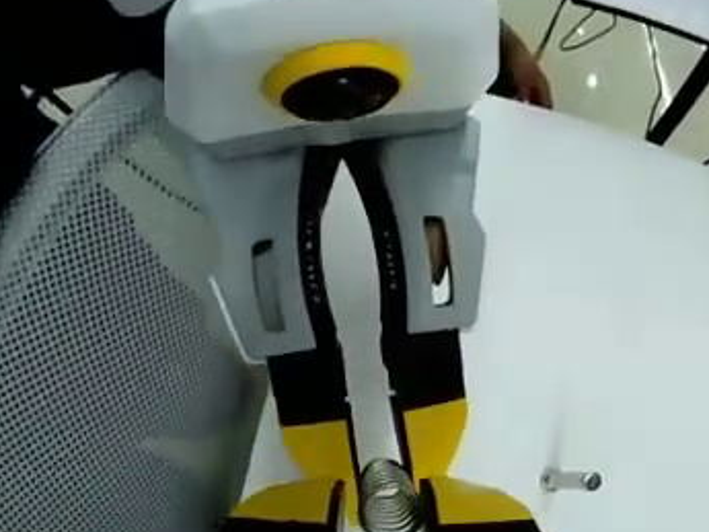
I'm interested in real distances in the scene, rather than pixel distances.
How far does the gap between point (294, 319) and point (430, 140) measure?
63mm

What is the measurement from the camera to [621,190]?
34.0 centimetres

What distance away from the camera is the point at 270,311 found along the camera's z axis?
4.87 inches

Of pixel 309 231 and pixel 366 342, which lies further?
pixel 366 342

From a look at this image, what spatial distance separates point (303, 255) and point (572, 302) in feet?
0.807

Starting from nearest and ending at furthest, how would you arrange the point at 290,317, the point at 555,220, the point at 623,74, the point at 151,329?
the point at 290,317 < the point at 151,329 < the point at 555,220 < the point at 623,74

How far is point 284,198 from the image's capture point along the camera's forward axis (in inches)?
4.59

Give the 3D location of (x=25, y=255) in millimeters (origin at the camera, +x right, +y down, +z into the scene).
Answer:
(-144, -7, 152)

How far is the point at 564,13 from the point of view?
5.225 ft

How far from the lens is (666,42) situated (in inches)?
62.00

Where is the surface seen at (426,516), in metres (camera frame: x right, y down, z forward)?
(0.016, 0.057, 0.087)

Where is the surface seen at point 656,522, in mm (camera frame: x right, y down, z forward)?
(217, 181, 215)

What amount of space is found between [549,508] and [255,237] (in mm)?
251

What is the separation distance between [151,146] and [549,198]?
298mm

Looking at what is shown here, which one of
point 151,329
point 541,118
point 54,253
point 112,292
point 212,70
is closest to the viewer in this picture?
point 212,70

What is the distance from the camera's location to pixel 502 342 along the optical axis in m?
0.283

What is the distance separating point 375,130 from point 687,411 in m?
0.323

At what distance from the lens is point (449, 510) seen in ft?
0.274

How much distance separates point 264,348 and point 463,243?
0.215 feet

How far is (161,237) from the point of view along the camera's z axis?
22.5cm

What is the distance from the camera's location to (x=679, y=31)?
0.835 feet

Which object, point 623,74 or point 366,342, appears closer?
point 366,342

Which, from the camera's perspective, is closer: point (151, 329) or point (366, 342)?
point (151, 329)
